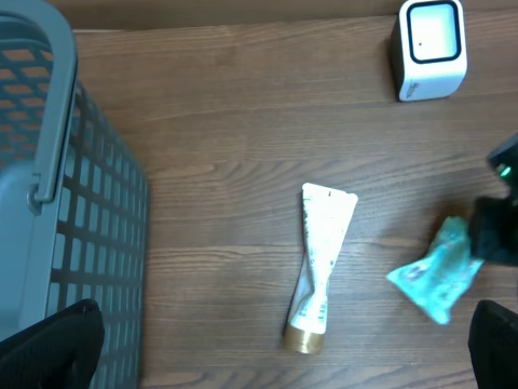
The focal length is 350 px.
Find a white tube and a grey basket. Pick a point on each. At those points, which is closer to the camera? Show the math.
White tube: pixel (329, 203), depth ≈ 47.1 cm
Grey basket: pixel (42, 188), depth ≈ 22.7 cm
Comparison: 22.7 < 47.1
Closer to the camera: grey basket
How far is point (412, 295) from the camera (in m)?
0.438
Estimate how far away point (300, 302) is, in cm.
44.6
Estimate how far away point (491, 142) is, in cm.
51.8
